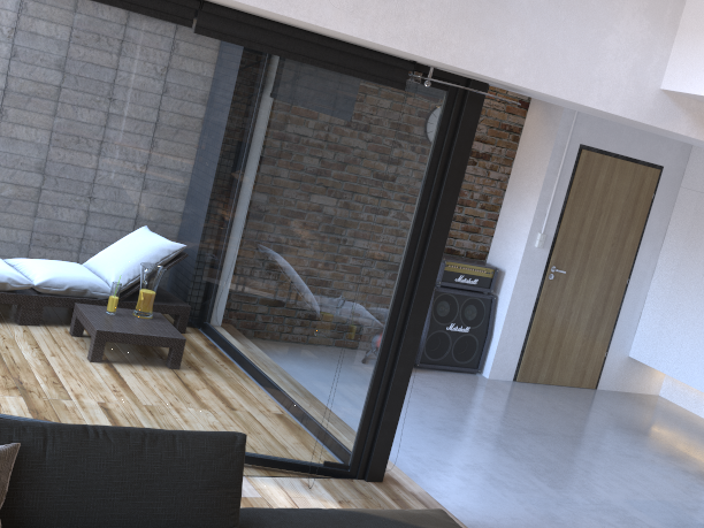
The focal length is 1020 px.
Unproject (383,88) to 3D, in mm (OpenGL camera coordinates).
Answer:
(149, 818, -4768)

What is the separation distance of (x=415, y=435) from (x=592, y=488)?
3.93 feet

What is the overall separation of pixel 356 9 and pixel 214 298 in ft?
5.27

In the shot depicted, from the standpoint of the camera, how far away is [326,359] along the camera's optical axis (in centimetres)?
499

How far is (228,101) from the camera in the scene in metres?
4.66

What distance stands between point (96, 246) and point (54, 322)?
15.7 inches

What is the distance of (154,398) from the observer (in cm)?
487

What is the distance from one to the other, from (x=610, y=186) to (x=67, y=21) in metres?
5.53

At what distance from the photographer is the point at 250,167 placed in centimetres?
473

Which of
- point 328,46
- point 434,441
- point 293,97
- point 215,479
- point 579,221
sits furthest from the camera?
point 579,221

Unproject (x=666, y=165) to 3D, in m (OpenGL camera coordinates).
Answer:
(2.82, 0.89, -9.02)

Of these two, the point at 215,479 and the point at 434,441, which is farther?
the point at 434,441

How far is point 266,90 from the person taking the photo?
4.68 metres

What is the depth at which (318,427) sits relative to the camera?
5.05m

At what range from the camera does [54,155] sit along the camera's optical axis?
457 cm

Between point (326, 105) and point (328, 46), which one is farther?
point (326, 105)

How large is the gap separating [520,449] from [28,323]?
11.8 feet

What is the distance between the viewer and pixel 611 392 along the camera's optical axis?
368 inches

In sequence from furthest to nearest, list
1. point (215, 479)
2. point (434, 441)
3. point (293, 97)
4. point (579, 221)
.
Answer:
point (579, 221) > point (434, 441) > point (293, 97) > point (215, 479)

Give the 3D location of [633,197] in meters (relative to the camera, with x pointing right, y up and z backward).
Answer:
(2.49, 0.59, -8.92)

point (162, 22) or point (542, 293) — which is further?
point (542, 293)

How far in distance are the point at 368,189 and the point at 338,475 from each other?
4.75 ft

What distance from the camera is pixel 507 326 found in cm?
866
